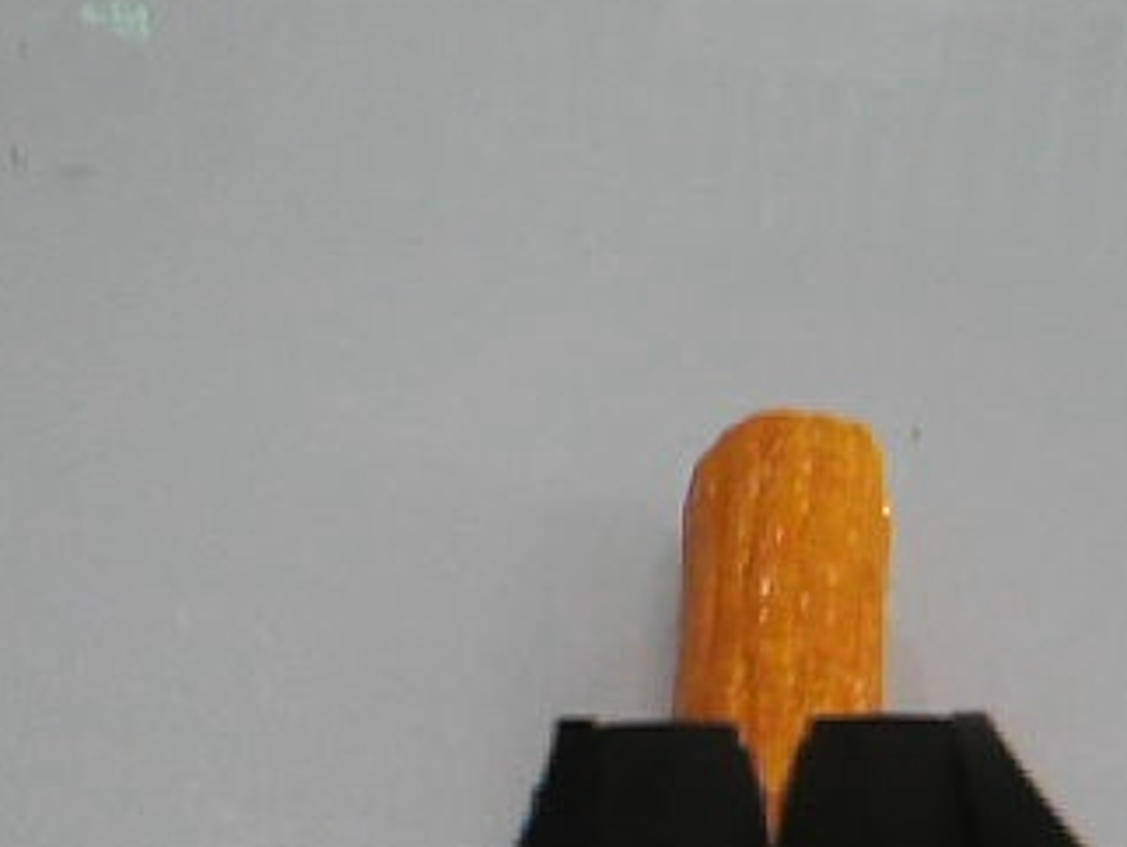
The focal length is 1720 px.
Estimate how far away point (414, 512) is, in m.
0.406
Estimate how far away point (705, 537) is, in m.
0.344
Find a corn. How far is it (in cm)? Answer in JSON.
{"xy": [782, 572], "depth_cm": 32.7}
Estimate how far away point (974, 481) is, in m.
0.434
